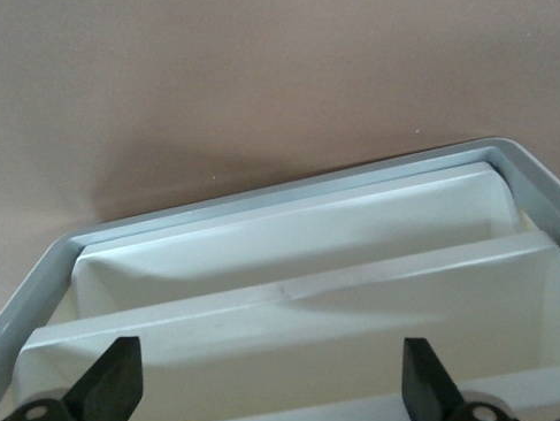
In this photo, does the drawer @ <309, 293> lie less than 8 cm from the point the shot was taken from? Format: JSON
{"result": false}
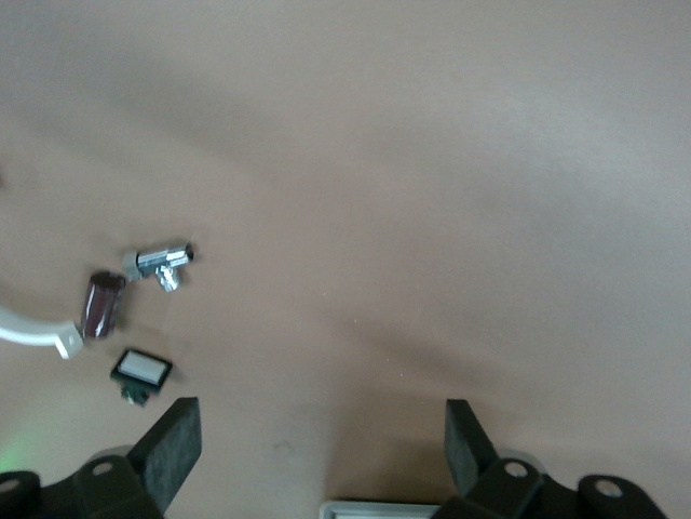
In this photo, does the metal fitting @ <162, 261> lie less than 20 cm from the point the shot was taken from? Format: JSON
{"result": false}
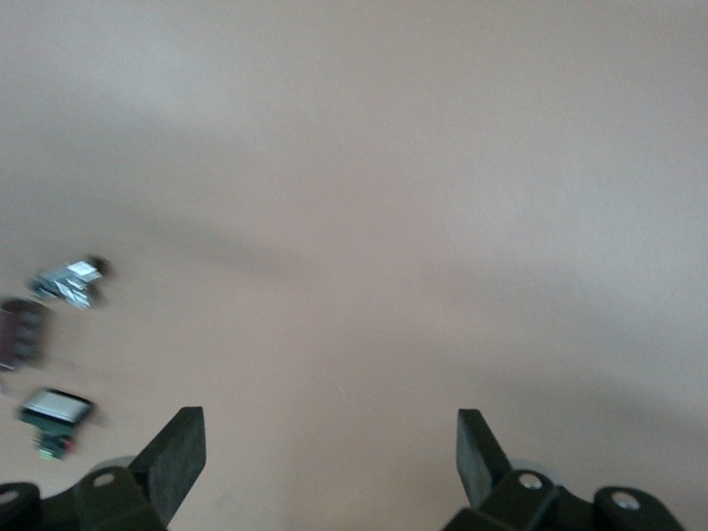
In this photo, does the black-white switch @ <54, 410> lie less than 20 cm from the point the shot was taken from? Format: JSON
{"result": false}
